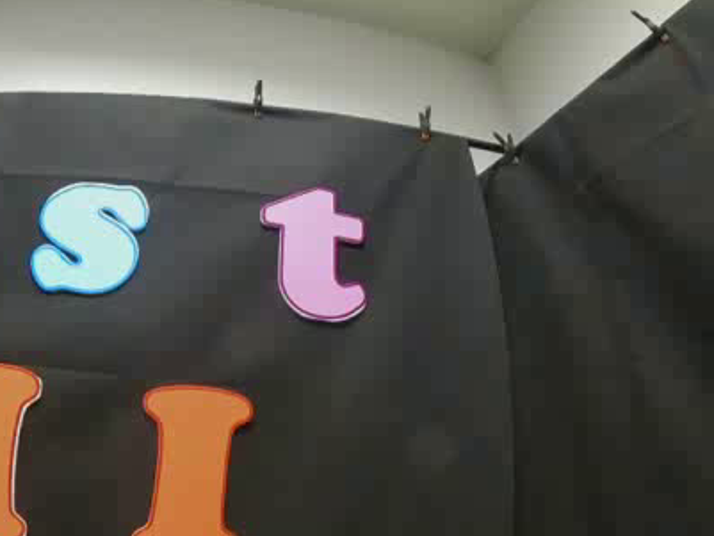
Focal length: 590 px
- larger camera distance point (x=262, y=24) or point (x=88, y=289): point (x=262, y=24)
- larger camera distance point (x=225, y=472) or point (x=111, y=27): point (x=111, y=27)
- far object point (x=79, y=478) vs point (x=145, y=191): point (x=145, y=191)
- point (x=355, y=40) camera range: 228.3 cm
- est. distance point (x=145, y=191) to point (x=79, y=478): 55.2 cm
